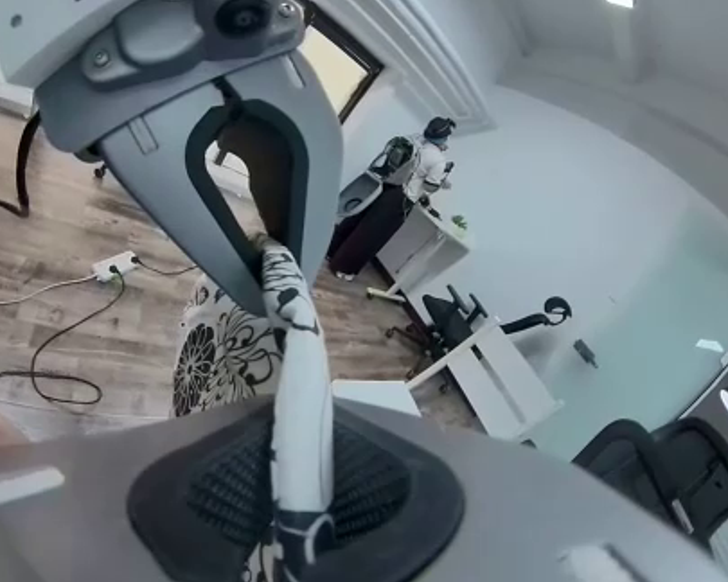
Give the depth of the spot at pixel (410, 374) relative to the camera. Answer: 1.99 meters
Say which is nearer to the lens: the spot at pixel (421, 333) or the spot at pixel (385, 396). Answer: The spot at pixel (385, 396)
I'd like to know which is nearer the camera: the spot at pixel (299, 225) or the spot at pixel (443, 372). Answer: The spot at pixel (299, 225)
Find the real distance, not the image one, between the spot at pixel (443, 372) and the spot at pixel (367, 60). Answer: 3.02 meters
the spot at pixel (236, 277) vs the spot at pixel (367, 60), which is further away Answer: The spot at pixel (367, 60)
